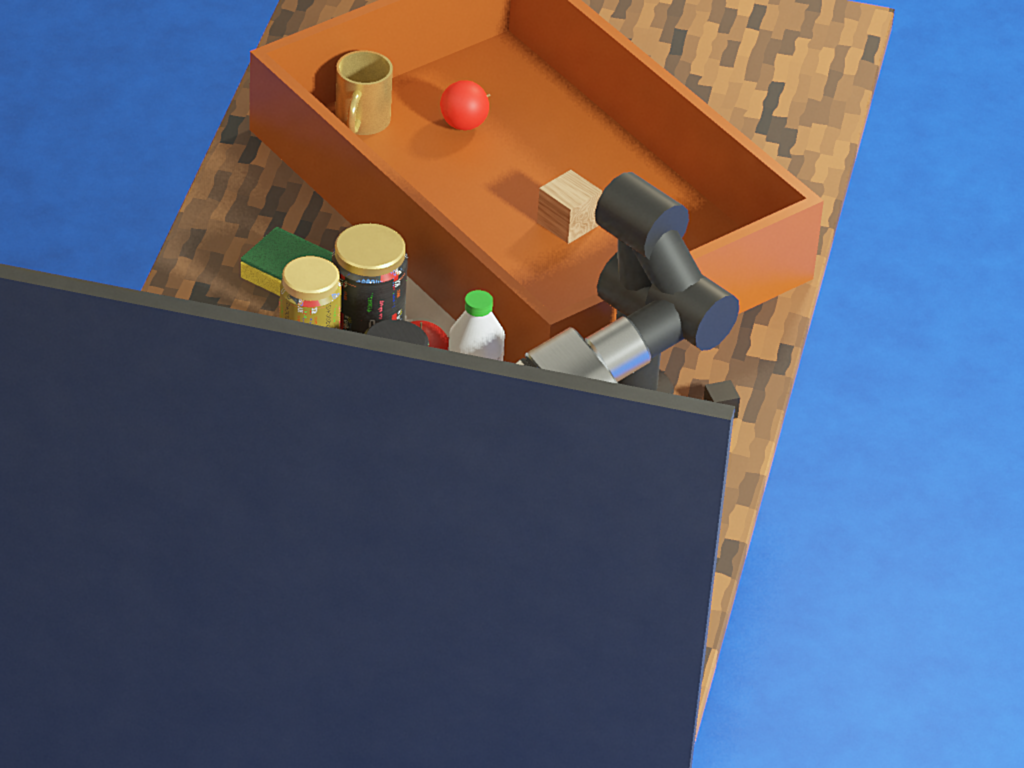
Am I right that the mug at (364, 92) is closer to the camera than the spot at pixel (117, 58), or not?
Yes.
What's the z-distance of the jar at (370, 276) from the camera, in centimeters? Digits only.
450
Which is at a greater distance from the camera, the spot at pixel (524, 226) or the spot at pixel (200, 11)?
spot at pixel (200, 11)
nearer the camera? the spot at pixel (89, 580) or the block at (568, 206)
spot at pixel (89, 580)
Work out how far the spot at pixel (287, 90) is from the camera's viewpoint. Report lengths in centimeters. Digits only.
474
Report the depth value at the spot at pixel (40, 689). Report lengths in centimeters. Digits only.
419
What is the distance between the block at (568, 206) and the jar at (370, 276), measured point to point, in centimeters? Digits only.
31
